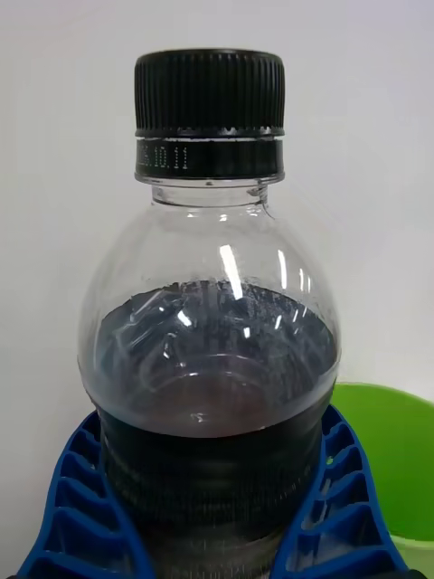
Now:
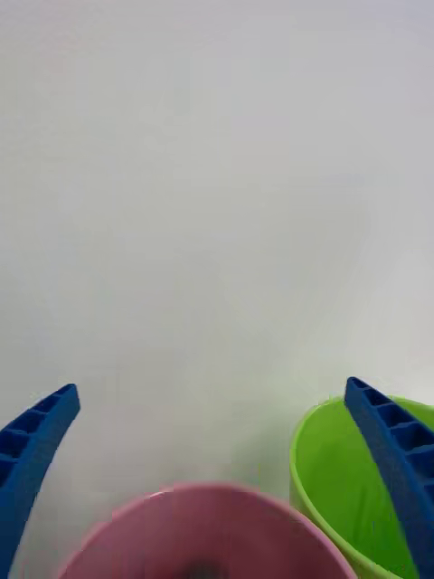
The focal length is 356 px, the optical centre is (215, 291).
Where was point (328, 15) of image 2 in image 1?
[303, 45]
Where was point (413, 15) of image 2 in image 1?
[380, 44]
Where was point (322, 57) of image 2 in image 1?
[299, 80]
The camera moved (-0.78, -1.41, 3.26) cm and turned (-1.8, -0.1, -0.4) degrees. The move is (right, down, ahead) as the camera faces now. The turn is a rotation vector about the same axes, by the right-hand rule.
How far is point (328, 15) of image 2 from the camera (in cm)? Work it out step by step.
Match in image 1: (303, 45)
Lens distortion: small
Without the rotation = (303, 45) rotated by (1.8, 0.1, 0.4) degrees = (307, 29)
Parallax in x = 307 - 328 = -21 px
Pixels from centre = 307 - 215 = 92 px
Depth = (focal length * move right - pixels from centre * move ahead) / parallax = (356 * (-0.78) - 92 * 3.26) / (-21) = (-277.68 - 299.92) / (-21) = -577.6 / (-21) = 27.5 cm
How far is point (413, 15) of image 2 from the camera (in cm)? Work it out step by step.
Match in image 1: (380, 44)
Lens distortion: small
Without the rotation = (380, 44) rotated by (1.8, 0.1, 0.4) degrees = (386, 28)
Parallax in x = 386 - 413 = -27 px
Pixels from centre = 386 - 215 = 171 px
Depth = (focal length * move right - pixels from centre * move ahead) / parallax = (356 * (-0.78) - 171 * 3.26) / (-27) = (-277.68 - 557.46) / (-27) = -835.14 / (-27) = 30.9 cm
